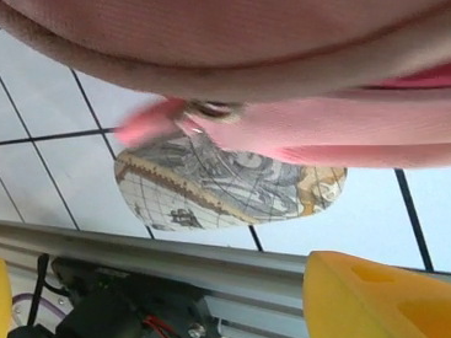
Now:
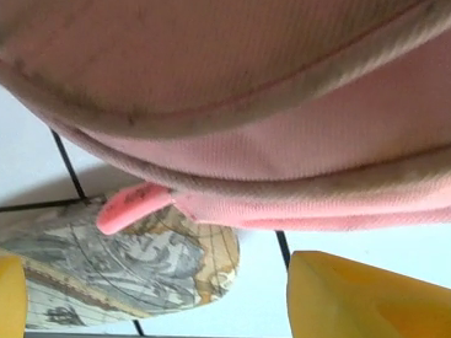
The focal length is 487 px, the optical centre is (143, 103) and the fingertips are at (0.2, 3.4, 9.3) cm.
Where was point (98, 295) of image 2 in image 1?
[212, 199]
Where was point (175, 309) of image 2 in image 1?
[280, 216]
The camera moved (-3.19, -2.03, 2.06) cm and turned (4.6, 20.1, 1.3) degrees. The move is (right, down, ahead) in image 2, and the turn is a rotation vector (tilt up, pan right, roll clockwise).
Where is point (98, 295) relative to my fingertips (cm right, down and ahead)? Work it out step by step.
In image 1: (212, 199)
Lens distortion: small
With the camera's turn undone = (212, 199) rotated by (-4.6, -20.1, -1.3) degrees = (41, 242)
Parallax in x = 41 - 98 = -57 px
Pixels from centre = 41 - 143 = -102 px
Depth = (focal length · move right - pixels from centre · move ahead) / parallax = (487 · (-3.19) - (-102) · 2.06) / (-57) = (-1553.53 - (-210.12)) / (-57) = -1343.41 / (-57) = 23.6 cm
Right of the camera = (x - centre x) · depth / focal length = (98 - 143) · 23.6 / 487 = -2.2 cm
Down from the camera = (y - centre y) · depth / focal length = (295 - 103) · 23.6 / 487 = 9.3 cm
Offset = (right, down, depth) - fingertips = (-2.2, 9.3, 23.6) - (0.2, 3.4, 9.3) = (-2.4, 5.9, 14.3) cm
Would closing now pinch that exact spot? no
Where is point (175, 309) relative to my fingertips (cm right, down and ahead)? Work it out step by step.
In image 1: (280, 216)
Lens distortion: small
With the camera's turn undone = (280, 216) rotated by (-4.6, -20.1, -1.3) degrees = (109, 252)
Parallax in x = 109 - 175 = -66 px
Pixels from centre = 109 - 143 = -34 px
Depth = (focal length · move right - pixels from centre · move ahead) / parallax = (487 · (-3.19) - (-34) · 2.06) / (-66) = (-1553.53 - (-70.04)) / (-66) = -1483.49 / (-66) = 22.5 cm
Right of the camera = (x - centre x) · depth / focal length = (175 - 143) · 22.5 / 487 = 1.5 cm
Down from the camera = (y - centre y) · depth / focal length = (309 - 103) · 22.5 / 487 = 9.5 cm
Offset = (right, down, depth) - fingertips = (1.5, 9.5, 22.5) - (0.2, 3.4, 9.3) = (1.3, 6.1, 13.2) cm
Would closing now pinch that exact spot? no
